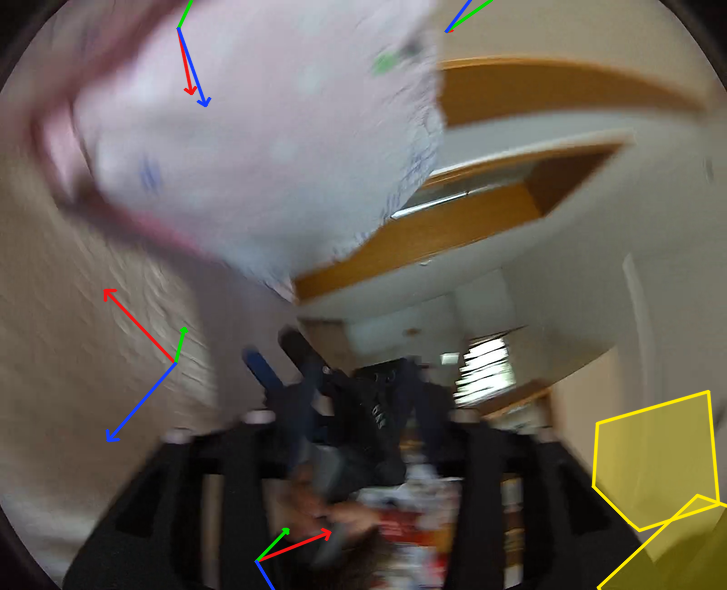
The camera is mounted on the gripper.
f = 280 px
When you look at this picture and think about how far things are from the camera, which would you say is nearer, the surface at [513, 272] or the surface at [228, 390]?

Looks like the surface at [228, 390].

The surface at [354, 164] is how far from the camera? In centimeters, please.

I'd estimate 24.5 cm.

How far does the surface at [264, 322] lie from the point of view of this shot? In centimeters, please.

39.0 cm, roughly.

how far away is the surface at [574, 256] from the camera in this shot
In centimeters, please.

Its depth is about 174.3 cm.

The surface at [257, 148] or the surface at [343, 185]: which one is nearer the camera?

The surface at [257, 148] is closer.

